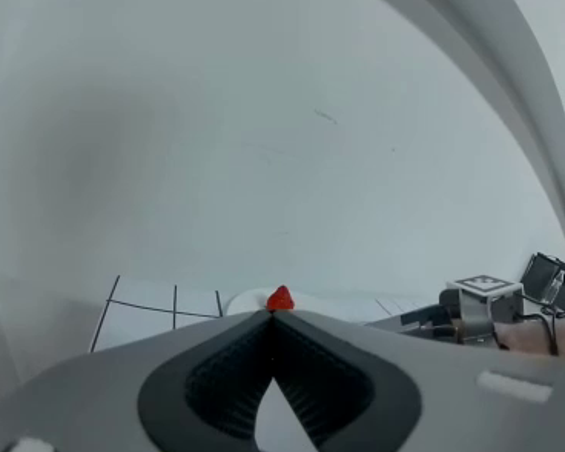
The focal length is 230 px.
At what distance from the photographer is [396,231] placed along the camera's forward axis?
19.94 inches

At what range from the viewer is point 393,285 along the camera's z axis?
57.3 cm

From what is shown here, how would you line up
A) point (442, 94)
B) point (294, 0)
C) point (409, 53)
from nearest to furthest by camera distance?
point (294, 0) → point (409, 53) → point (442, 94)

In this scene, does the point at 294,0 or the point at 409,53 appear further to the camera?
the point at 409,53

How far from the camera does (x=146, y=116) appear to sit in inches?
11.05

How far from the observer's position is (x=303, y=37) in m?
0.297

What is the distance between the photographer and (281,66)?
1.011ft

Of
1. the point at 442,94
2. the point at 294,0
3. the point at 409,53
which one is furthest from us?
the point at 442,94

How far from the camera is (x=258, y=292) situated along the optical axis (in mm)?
332

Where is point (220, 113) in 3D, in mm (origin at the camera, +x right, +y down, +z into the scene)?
(-92, -166, 311)

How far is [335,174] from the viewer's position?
0.405m

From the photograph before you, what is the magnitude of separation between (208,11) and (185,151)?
0.214 meters

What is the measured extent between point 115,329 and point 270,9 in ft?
1.504

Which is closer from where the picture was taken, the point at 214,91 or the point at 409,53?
the point at 214,91

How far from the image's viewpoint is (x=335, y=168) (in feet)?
1.314

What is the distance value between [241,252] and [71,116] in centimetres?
35.2

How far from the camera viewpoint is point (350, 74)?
1.122 ft

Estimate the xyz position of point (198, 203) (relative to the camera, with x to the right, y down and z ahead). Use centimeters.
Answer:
(-13.3, -3.4, 35.3)

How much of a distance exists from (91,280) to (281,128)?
16.66 inches

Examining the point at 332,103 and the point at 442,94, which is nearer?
the point at 332,103

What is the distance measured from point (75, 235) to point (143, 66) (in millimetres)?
288

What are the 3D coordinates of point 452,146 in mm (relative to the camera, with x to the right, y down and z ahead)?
(417, -185, 473)

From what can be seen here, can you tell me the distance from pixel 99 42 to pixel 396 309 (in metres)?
0.680
